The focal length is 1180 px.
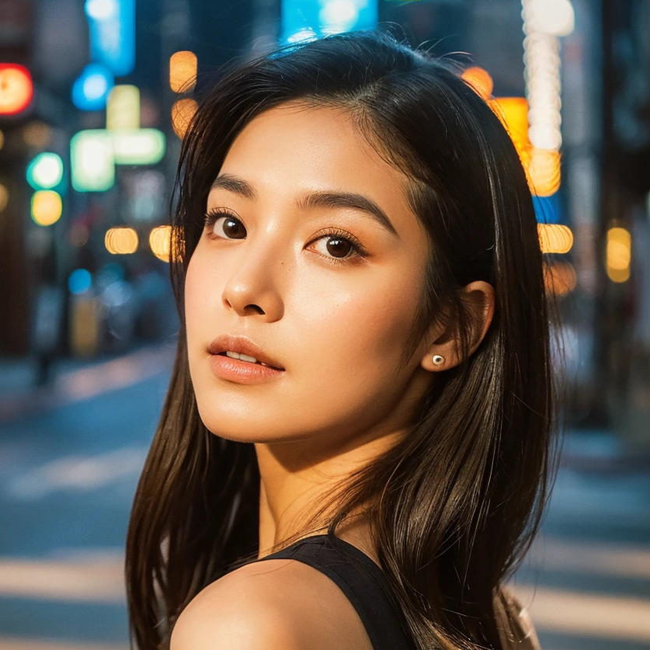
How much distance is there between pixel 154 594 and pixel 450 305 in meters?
0.73

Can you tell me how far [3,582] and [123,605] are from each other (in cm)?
86

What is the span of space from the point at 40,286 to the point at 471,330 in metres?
22.6

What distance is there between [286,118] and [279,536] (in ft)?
1.89

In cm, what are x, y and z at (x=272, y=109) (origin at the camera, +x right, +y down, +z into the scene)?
(-7, -30, 167)

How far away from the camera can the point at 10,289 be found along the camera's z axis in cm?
2524

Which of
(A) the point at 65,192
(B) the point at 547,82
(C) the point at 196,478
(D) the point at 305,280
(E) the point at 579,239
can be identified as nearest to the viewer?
(D) the point at 305,280

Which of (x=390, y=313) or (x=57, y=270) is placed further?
(x=57, y=270)

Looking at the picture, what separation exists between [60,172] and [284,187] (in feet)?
73.3

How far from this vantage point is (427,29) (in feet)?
49.5

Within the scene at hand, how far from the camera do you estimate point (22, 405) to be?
53.1 ft

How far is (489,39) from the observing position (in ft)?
84.4

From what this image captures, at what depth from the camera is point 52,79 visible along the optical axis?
859 inches

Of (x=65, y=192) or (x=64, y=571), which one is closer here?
(x=64, y=571)

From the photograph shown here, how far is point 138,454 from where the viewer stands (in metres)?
12.3

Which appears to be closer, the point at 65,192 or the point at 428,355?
the point at 428,355

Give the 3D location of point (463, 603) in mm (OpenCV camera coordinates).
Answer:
(192, 387, 1623)

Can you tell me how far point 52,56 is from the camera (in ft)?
66.9

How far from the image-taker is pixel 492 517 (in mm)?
1743

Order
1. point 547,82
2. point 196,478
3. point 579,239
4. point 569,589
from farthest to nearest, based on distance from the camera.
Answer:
point 547,82
point 579,239
point 569,589
point 196,478

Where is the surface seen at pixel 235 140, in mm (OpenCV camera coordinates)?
(-128, -264, 1700)

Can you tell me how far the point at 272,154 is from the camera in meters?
1.56

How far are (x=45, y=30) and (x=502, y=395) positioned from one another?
795 inches
